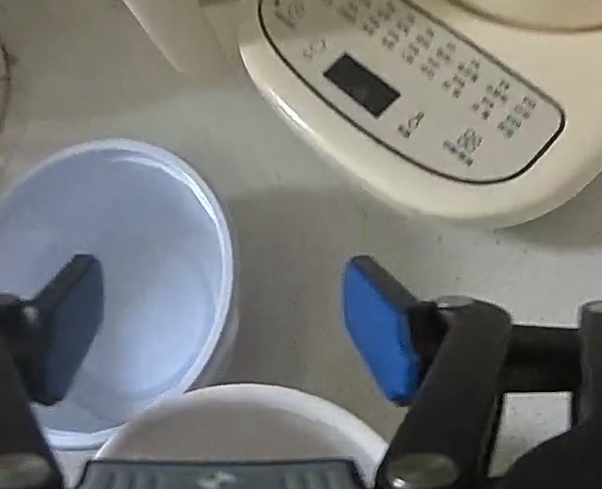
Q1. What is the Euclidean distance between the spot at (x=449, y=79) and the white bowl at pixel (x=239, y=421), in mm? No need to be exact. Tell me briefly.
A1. Somewhere around 140 millimetres.

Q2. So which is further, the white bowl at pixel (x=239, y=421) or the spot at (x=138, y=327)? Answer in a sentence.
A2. The spot at (x=138, y=327) is the farther one.

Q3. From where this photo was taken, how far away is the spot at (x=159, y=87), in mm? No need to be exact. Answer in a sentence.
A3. That's 323 millimetres.

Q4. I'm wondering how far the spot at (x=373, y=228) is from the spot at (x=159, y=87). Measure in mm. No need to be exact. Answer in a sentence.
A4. That's roughly 130 millimetres.

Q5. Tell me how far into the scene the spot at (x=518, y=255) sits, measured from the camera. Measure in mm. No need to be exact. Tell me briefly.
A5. About 252 millimetres.

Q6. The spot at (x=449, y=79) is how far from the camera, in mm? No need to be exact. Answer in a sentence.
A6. I'd say 245 millimetres.

